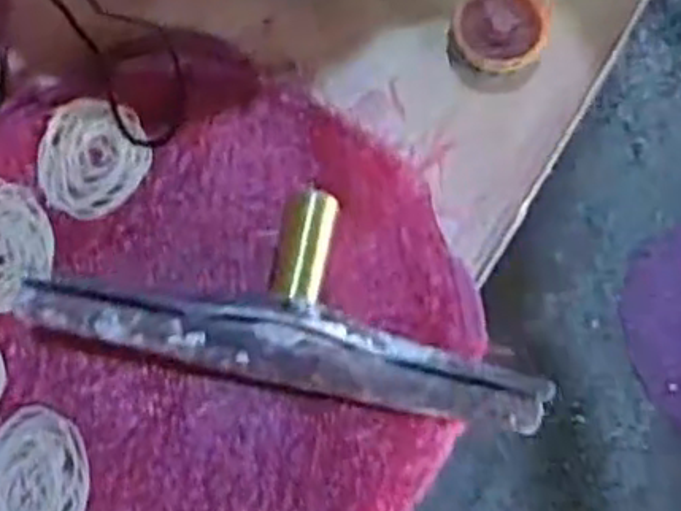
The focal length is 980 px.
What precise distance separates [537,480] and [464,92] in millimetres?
1039

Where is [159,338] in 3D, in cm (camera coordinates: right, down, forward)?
(-10.6, 4.9, 57.7)

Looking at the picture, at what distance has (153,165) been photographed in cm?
66.5

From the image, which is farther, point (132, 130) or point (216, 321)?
point (132, 130)

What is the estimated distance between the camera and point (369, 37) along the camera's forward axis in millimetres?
711

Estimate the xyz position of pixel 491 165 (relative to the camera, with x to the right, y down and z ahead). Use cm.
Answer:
(10.4, -6.2, 68.0)

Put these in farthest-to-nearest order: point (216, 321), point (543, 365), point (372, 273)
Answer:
point (543, 365) > point (372, 273) > point (216, 321)

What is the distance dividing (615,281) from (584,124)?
269mm

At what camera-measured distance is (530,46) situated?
2.170 feet

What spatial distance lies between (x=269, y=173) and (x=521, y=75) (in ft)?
0.611

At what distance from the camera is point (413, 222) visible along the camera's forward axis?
2.126 feet

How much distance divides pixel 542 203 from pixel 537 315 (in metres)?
0.185

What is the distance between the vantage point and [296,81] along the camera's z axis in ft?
2.229

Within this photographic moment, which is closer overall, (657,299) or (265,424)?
(265,424)

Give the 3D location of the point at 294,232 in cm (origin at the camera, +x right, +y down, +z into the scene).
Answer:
(-3.0, -1.5, 63.1)

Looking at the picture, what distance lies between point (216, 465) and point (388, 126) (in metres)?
0.252

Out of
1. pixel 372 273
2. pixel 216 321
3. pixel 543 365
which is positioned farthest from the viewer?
pixel 543 365

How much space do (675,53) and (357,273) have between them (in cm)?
130.1

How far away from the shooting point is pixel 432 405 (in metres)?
0.596

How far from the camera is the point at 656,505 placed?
1562mm

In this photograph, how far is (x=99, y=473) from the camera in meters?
0.618

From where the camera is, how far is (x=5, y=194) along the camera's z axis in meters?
0.650

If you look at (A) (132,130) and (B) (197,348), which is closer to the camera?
(B) (197,348)
